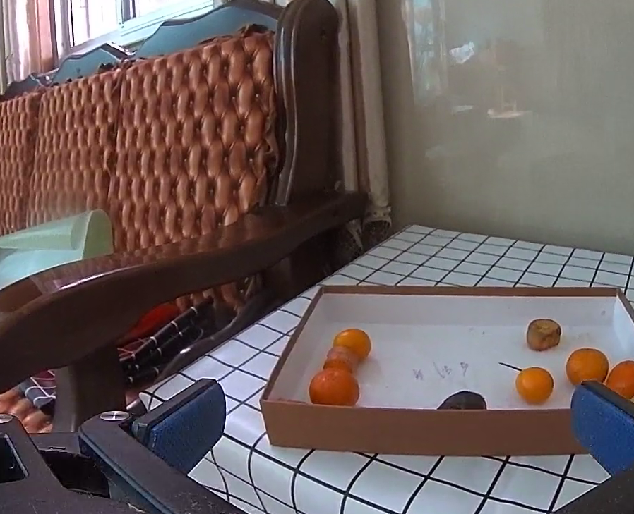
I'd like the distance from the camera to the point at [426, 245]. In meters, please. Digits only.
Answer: 0.792
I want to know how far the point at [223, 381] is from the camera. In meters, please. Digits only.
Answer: 0.499
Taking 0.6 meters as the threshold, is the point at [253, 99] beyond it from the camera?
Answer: Yes
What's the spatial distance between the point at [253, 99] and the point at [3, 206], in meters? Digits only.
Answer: 1.170
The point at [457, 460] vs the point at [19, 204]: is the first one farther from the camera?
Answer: No
